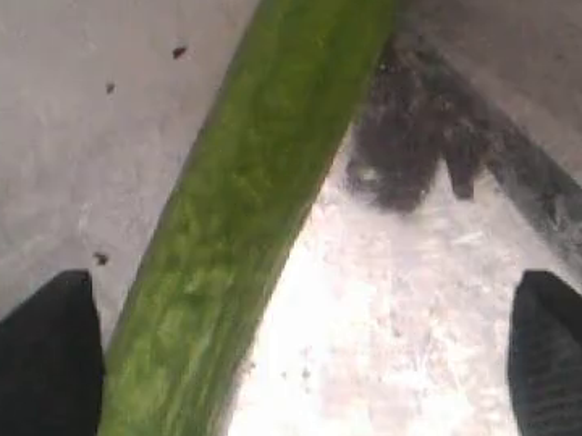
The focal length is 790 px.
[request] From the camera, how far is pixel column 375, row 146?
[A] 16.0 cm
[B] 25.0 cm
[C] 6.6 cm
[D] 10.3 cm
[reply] A
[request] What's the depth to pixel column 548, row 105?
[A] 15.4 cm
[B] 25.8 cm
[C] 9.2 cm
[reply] A
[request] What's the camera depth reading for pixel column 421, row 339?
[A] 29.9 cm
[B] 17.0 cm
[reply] B
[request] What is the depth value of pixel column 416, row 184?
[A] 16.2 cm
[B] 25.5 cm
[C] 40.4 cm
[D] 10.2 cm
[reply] A
